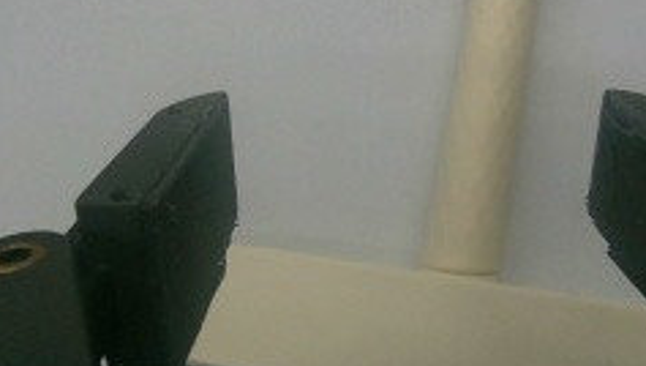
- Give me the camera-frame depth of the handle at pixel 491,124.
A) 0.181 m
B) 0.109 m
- A
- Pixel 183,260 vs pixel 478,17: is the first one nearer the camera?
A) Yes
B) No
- A
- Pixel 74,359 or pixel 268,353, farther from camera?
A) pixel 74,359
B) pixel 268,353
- B
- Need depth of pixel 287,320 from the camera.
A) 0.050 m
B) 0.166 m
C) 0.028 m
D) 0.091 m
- B
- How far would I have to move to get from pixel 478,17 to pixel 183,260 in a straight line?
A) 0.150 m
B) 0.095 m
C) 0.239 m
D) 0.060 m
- A
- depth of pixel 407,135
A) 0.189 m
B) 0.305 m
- A
